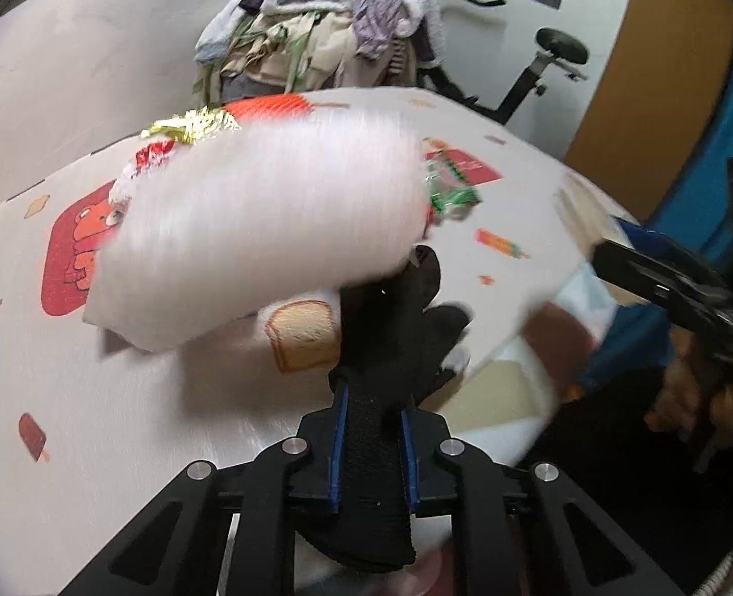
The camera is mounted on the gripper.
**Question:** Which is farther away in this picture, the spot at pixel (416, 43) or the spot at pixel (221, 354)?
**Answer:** The spot at pixel (416, 43).

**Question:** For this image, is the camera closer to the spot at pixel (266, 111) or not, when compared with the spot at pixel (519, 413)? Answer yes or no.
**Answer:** No.

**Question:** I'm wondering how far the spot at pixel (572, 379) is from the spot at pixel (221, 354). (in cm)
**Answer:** 23.6 cm.

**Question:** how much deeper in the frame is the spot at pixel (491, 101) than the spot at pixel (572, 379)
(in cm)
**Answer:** 96.1 cm.

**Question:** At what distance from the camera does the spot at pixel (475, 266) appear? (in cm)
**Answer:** 23.3 cm.

